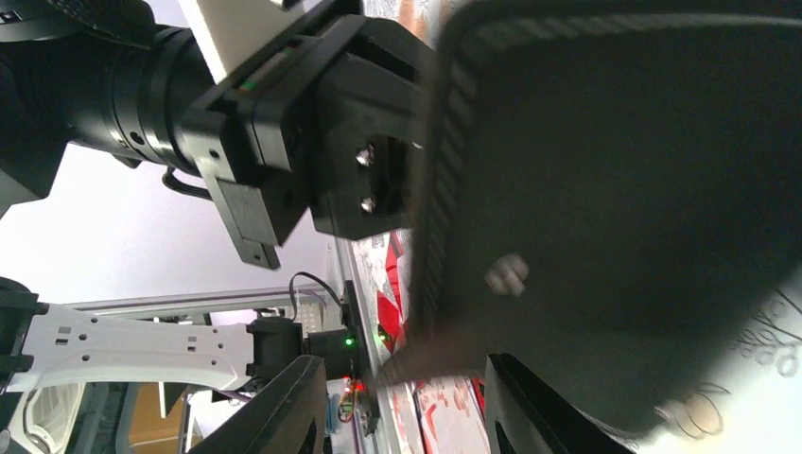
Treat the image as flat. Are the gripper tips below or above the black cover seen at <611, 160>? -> Below
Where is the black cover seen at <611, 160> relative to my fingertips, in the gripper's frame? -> Right: 0.039m; up: 0.050m; forward: 0.007m
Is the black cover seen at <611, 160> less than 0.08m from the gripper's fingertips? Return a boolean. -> True
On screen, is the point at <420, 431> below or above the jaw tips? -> Below
